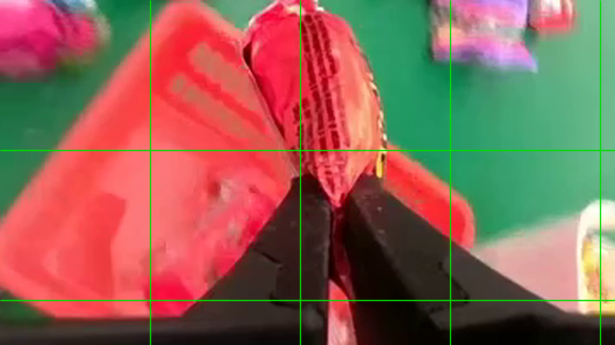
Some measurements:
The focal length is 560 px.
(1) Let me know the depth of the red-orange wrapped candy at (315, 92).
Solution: ~11.1 cm.
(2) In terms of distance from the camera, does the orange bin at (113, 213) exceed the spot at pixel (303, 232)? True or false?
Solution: True.
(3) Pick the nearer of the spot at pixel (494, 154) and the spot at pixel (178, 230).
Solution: The spot at pixel (178, 230).
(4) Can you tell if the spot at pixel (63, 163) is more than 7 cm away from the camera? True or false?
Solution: True.
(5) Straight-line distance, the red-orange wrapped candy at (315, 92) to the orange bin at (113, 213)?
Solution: ~13.9 cm.
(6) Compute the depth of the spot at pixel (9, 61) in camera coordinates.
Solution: ~20.3 cm.
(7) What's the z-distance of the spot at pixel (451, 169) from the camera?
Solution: ~32.4 cm.
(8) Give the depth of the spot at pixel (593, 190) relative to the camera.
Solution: ~38.5 cm.
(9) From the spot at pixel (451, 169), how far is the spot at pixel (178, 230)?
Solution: ~16.6 cm.
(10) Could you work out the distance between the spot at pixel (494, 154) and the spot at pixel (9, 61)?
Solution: ~26.8 cm.
